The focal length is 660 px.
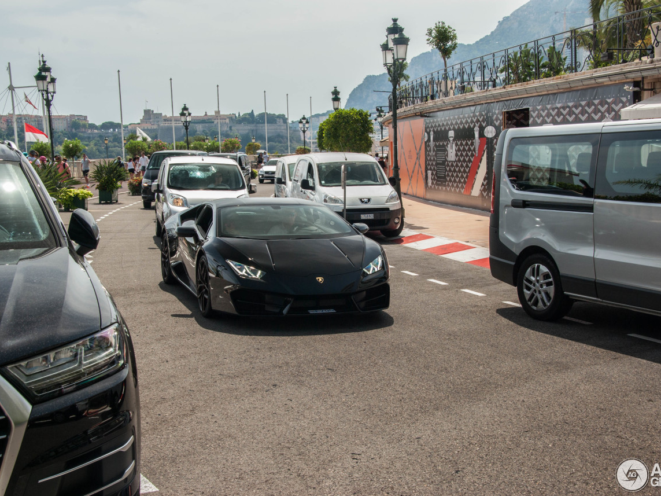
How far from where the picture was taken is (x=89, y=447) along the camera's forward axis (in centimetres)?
256

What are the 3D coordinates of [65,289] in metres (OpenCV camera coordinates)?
(-1.20, 0.19, 2.99)

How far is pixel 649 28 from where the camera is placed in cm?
1429

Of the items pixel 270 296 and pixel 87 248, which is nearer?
pixel 87 248

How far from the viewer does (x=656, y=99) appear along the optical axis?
13.2 metres

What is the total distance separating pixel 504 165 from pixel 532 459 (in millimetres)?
4490

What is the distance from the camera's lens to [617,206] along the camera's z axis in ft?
20.0

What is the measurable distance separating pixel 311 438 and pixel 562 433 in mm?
1533

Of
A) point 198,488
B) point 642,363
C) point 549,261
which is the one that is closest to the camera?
point 198,488

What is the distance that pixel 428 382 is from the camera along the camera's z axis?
4984 millimetres

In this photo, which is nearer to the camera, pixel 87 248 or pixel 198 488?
pixel 198 488

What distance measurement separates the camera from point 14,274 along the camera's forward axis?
3.06 m

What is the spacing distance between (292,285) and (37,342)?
155 inches

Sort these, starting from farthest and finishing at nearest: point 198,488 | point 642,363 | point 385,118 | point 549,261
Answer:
point 385,118 → point 549,261 → point 642,363 → point 198,488

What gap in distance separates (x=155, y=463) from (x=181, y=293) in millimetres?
4954

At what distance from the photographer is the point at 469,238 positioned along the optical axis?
14.4 m

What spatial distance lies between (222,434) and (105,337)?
4.83ft

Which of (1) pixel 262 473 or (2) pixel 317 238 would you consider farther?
(2) pixel 317 238

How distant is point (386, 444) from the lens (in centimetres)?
386

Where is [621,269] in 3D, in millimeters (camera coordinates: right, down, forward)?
(2685, 197, 6061)

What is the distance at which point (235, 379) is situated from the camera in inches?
200

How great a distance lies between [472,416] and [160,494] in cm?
204

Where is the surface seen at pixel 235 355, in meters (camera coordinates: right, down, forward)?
(-0.82, 0.93, 5.70)
